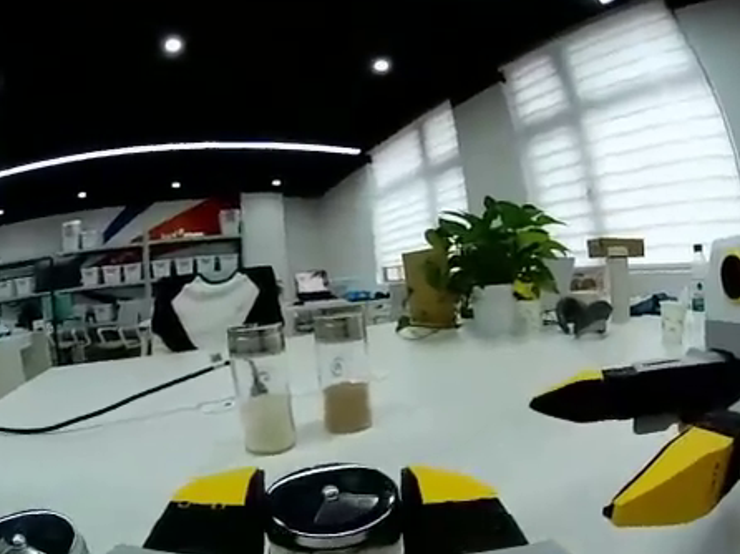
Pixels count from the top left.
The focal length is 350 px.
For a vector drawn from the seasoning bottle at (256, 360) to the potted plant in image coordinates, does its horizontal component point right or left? Right
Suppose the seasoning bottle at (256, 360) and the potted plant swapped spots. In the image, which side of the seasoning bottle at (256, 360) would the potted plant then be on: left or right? Left
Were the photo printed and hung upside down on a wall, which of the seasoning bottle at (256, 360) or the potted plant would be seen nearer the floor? The potted plant
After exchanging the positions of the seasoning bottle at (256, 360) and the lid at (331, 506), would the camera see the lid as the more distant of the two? Yes
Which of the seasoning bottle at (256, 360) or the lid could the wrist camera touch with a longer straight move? The seasoning bottle
